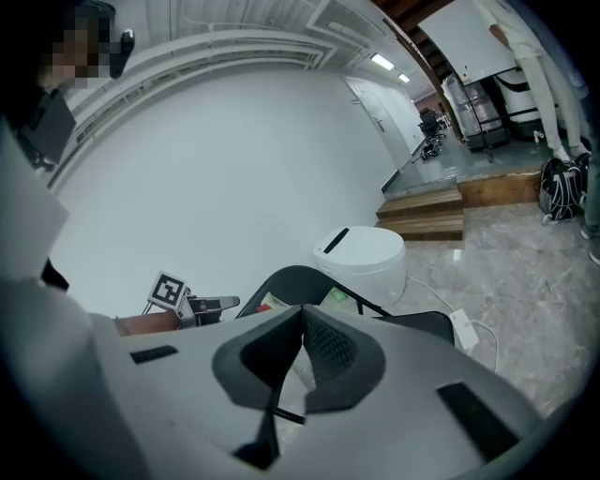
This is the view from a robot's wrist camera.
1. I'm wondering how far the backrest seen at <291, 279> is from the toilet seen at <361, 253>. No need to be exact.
54 cm
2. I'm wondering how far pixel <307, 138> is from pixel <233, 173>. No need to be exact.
89 cm
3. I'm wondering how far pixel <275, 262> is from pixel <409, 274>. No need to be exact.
111 cm
